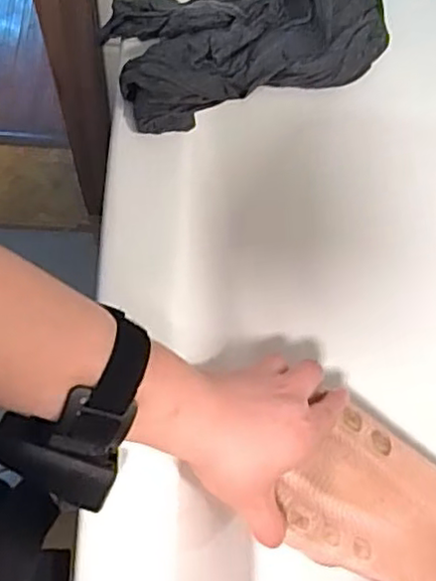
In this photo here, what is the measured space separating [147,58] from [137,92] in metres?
0.025

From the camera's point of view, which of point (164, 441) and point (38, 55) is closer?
point (164, 441)

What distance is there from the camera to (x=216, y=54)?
0.431 meters

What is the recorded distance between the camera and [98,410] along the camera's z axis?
12.78 inches

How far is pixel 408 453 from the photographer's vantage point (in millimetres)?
520

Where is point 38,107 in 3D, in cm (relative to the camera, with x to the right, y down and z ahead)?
(-40.2, -40.5, 136.6)

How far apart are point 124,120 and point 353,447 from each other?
28.4 centimetres

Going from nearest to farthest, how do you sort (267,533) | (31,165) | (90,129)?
(267,533)
(90,129)
(31,165)

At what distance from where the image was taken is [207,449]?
1.177ft

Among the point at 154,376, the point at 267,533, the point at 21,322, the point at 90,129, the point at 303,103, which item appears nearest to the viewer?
the point at 21,322

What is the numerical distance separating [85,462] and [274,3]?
1.108 ft

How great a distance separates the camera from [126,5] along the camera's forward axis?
17.22 inches

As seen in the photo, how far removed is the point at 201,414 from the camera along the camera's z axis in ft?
1.129

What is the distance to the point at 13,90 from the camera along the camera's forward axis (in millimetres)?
1404

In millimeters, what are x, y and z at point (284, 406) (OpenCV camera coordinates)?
(39, 68, 411)

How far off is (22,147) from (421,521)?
108.5 cm

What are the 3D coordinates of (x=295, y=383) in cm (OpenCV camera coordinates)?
(4.9, 5.8, 44.0)

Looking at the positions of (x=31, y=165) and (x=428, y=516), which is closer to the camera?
(x=428, y=516)

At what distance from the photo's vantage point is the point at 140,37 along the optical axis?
0.444m

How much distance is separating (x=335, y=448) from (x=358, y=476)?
0.025 m

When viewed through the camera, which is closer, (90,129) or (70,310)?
(70,310)

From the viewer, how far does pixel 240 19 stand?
1.466ft

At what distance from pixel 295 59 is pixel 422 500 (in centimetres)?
33.3
